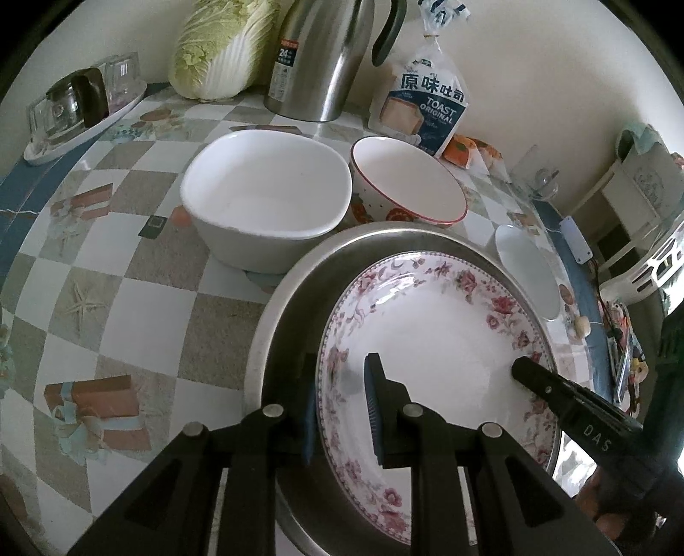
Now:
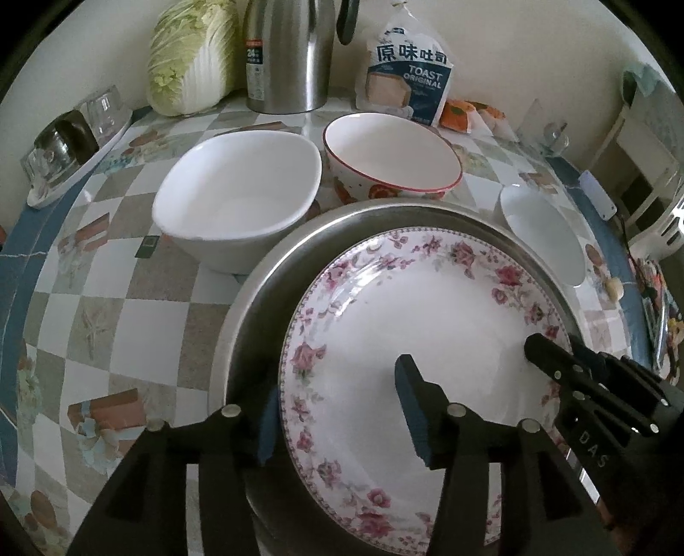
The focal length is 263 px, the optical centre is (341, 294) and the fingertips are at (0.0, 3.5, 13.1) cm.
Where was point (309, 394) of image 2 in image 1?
[335, 395]
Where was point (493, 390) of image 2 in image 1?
[483, 405]
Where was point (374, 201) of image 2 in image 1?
[396, 223]
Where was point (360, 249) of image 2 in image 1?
[387, 263]
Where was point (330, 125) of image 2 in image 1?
[356, 142]
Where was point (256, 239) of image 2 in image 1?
[286, 240]
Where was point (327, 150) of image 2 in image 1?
[355, 167]
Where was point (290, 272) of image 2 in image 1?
[321, 277]
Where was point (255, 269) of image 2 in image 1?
[293, 268]
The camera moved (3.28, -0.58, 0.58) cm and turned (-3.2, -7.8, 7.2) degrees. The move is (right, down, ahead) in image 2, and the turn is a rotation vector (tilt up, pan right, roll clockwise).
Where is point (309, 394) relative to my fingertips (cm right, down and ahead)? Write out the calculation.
Match in image 1: (335, 395)
Lens distortion: small
Corrected for the turn = (335, 395) rotated by (3.2, 7.8, -7.2) degrees = (382, 377)
Shift in x = 382 − 309 = 73 px
Pixels from centre = 382 − 341 = 41 px
Depth = (focal length × move right − pixels from centre × move ahead) / shift = (263 × 3.28 − 41 × 0.58) / 73 = (862.64 − 23.78) / 73 = 838.86 / 73 = 11.5 cm
Right of the camera ≈ -1.5 cm
Down from the camera ≈ 4.7 cm
From the fingertips = (right, down, depth) − fingertips = (-1.5, 4.7, 11.5) − (0.0, 3.5, 13.1) = (-1.5, 1.2, -1.6) cm
Between the fingers? yes
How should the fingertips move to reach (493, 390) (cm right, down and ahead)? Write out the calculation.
Match in image 1: (483, 405)
Lens distortion: too large to triangulate
Estimated depth ≈ 13.6 cm
Right of the camera ≈ 9.5 cm
Down from the camera ≈ 6.0 cm
From the fingertips = (right, down, depth) − fingertips = (9.5, 6.0, 13.6) − (0.0, 3.5, 13.1) = (9.5, 2.5, 0.5) cm
Between the fingers? no
